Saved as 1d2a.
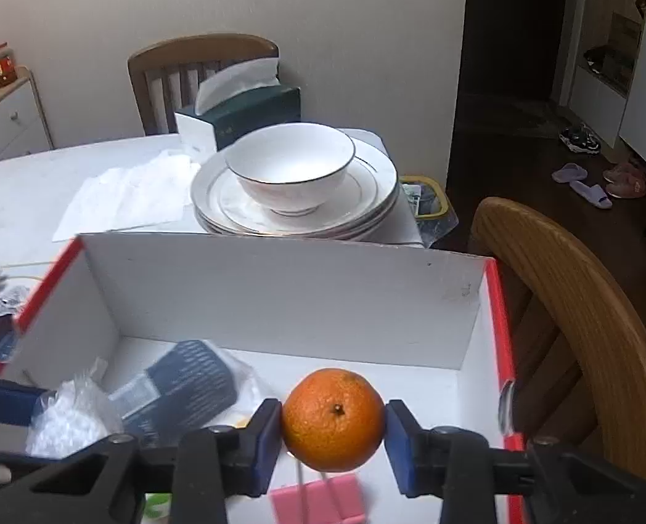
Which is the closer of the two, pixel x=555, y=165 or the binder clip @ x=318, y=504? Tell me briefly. The binder clip @ x=318, y=504 is closest.
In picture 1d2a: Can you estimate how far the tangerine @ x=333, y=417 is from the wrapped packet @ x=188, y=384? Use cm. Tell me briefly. Straight line: 15.5 cm.
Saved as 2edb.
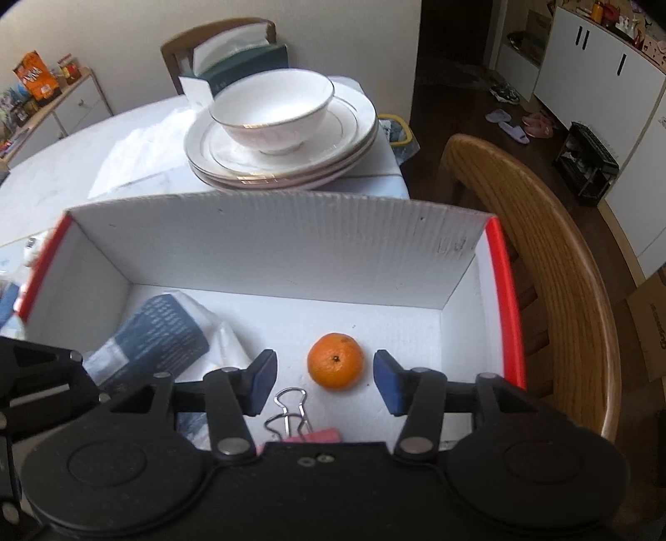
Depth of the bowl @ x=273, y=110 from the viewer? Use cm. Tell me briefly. Estimated at 27.7 cm.
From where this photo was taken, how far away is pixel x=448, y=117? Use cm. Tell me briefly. Somewhere near 162.8 cm.
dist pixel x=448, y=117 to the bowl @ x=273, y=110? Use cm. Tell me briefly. approx 180.3 cm
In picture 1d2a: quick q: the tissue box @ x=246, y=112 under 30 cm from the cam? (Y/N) N
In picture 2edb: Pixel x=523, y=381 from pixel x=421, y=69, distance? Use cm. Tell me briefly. 264.7 cm or so.
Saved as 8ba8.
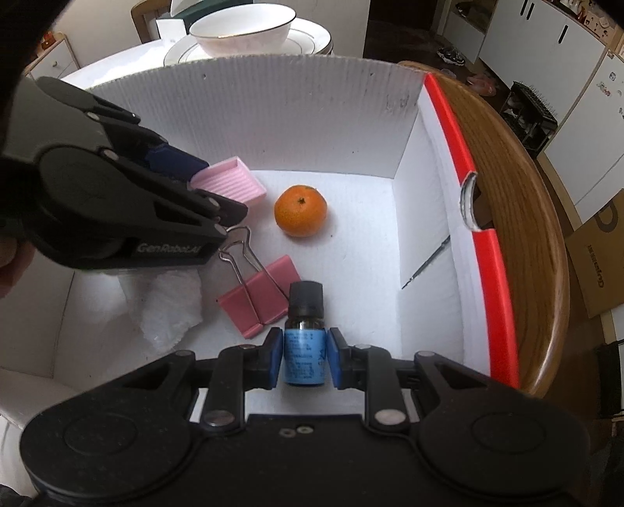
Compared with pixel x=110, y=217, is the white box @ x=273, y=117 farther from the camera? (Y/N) Y
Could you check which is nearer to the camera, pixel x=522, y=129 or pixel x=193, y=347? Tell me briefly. Looks like pixel x=193, y=347.
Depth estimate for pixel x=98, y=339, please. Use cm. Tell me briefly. The camera is 17.7 cm from pixel x=98, y=339.
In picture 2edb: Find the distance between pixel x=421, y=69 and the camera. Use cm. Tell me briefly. About 195.5 cm.
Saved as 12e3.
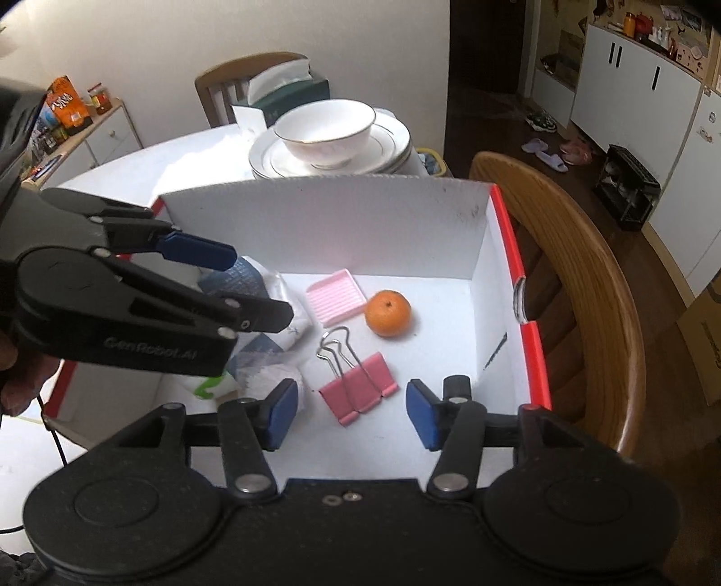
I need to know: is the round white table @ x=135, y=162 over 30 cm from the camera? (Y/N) Y
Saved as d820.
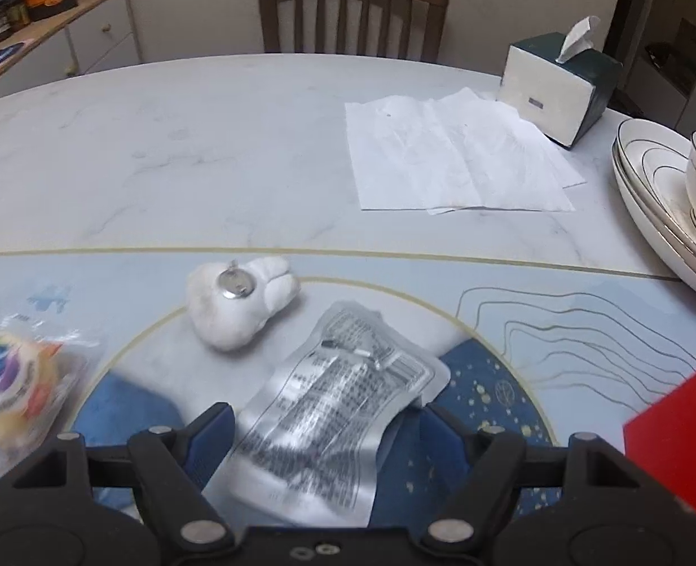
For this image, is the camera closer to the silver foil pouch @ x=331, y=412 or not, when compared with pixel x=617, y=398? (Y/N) Y
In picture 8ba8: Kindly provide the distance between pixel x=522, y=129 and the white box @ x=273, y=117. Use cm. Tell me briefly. Straight line: 199.2 cm.
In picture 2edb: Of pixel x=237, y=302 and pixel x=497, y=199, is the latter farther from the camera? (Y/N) Y
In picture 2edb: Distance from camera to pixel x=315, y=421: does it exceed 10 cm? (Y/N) Y
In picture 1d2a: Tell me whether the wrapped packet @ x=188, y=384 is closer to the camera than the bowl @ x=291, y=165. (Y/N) Y
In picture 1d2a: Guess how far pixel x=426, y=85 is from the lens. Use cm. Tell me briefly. Its depth is about 125.1 cm.
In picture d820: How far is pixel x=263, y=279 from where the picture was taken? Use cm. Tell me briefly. 20.4 cm.
